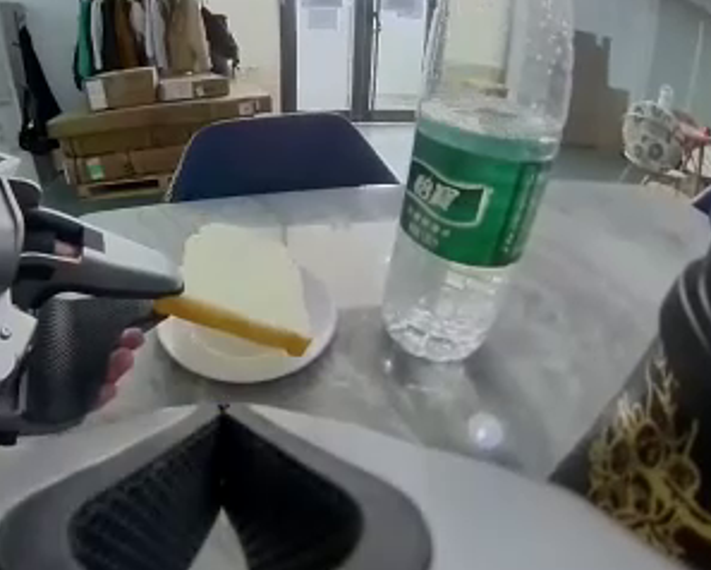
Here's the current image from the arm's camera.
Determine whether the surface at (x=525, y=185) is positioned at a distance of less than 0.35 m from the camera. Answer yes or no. yes
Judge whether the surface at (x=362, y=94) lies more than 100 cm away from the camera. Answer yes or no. yes
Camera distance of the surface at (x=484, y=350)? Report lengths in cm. The z-distance from the camera to the surface at (x=484, y=350) is 30.8 cm.
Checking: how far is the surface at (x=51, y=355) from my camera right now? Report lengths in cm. The surface at (x=51, y=355) has a depth from the camera of 10.0 cm.
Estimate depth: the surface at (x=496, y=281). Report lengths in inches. The distance between the lens and the surface at (x=496, y=281) is 10.2 in.
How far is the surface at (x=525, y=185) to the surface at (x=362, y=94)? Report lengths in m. Measured point to point, the surface at (x=525, y=185) and the surface at (x=362, y=94) are 3.431 m apart.
